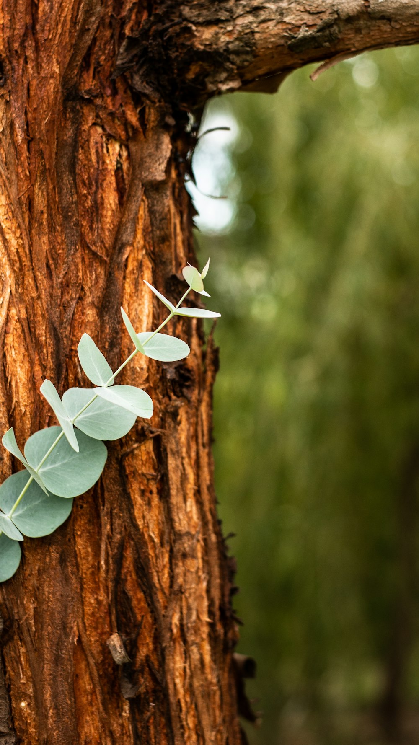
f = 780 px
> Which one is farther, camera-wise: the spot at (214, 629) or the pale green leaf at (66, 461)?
spot at (214, 629)
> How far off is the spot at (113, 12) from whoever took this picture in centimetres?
48.0
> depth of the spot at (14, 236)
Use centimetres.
46.0
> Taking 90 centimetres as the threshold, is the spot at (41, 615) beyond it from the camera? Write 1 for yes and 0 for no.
0
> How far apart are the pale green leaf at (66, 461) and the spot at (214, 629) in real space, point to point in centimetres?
16.3
